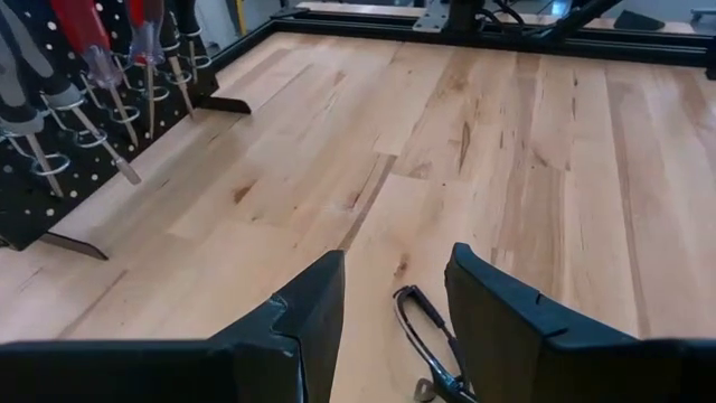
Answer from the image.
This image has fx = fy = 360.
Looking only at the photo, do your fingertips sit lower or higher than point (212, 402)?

higher

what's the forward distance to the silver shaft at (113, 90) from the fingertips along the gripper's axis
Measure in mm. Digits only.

244

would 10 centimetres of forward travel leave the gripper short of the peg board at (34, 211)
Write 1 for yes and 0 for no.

1

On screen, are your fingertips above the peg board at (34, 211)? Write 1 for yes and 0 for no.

0

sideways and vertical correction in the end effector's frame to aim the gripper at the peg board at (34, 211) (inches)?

left by 11.8 and down by 2.3

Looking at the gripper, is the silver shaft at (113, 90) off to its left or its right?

left

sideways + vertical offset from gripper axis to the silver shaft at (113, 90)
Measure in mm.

left by 236 and up by 42

